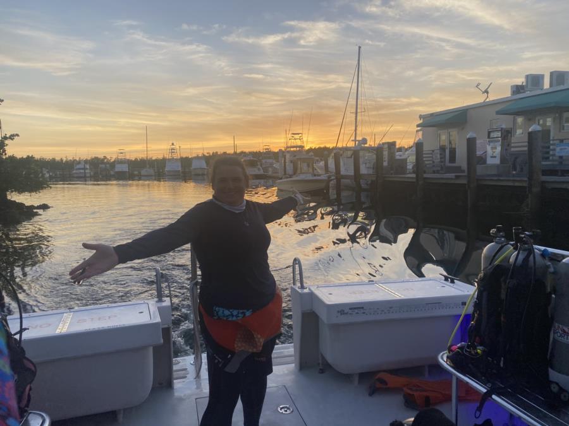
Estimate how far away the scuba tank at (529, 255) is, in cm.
187.5
